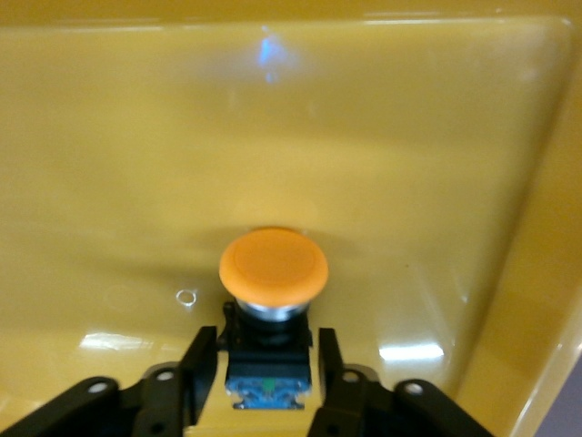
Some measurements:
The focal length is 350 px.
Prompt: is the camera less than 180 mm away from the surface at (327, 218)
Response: Yes

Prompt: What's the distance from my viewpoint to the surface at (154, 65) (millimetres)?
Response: I'd say 112 mm.

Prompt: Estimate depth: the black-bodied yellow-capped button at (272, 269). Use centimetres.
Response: It's 12.6 cm away.

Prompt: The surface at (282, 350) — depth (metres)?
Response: 0.137 m from the camera.

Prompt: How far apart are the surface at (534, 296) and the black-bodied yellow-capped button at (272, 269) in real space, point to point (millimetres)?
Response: Somewhere around 109 mm.

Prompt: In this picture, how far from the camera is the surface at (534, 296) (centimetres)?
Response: It's 14.4 cm away.

